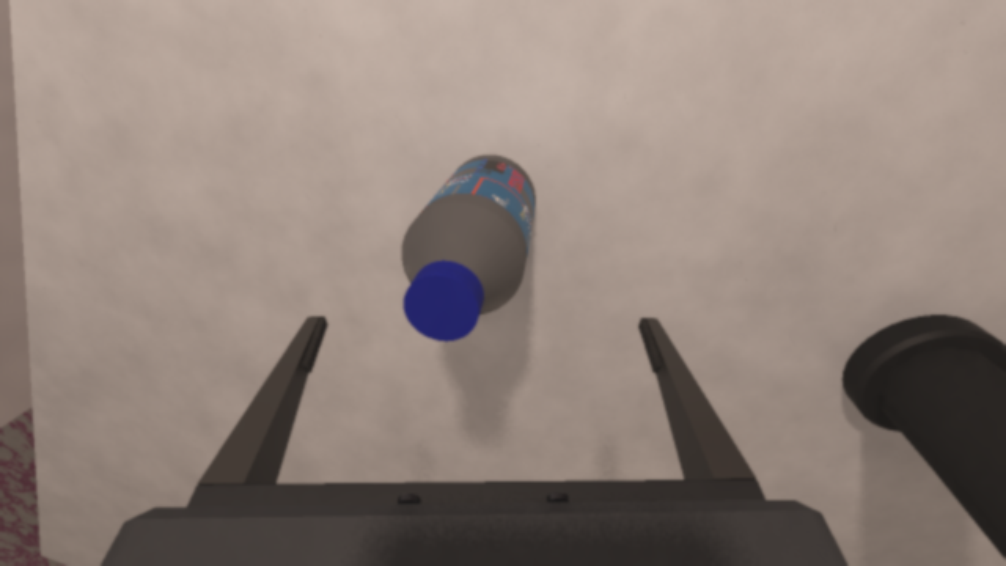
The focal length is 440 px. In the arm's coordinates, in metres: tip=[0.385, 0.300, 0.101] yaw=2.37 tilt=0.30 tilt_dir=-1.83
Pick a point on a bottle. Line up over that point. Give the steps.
Bottle: at (469, 247)
Where the gripper would land: (499, 270)
Error right in the picture: about -0.013 m
Error up in the picture: about 0.011 m
Picture right, in the arm's axes = (cos(yaw), sin(yaw)) = (cos(2.37), sin(2.37)) = (-0.717, 0.697)
Picture up, in the arm's axes = (-sin(yaw), cos(yaw)) = (-0.697, -0.717)
Move = error right * picture right + error up * picture up = -0.013 * (-0.717, 0.697) + 0.011 * (-0.697, -0.717) = (0.002, -0.017) m
Target = tip + move = (0.385, 0.300) + (0.002, -0.017) = (0.387, 0.283) m
Length of the move = sqrt(0.002^2 + (-0.017)^2) = 0.017 m
Already lined up (within 0.02 m)? 0.017 < 0.02, so yes
